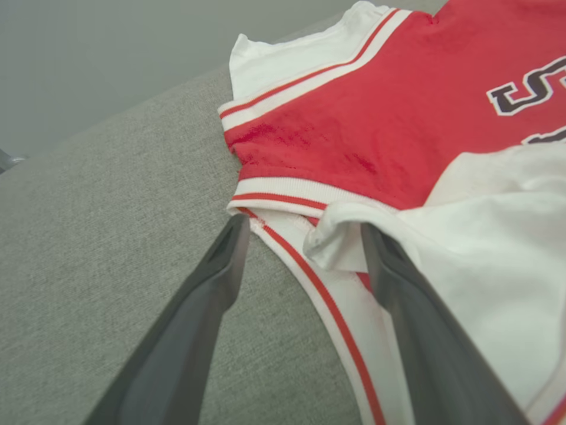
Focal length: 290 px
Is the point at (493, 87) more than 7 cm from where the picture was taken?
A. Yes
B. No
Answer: A
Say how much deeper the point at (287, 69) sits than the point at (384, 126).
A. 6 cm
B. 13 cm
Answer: A
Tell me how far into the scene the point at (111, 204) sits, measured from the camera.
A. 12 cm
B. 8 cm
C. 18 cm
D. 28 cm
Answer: C
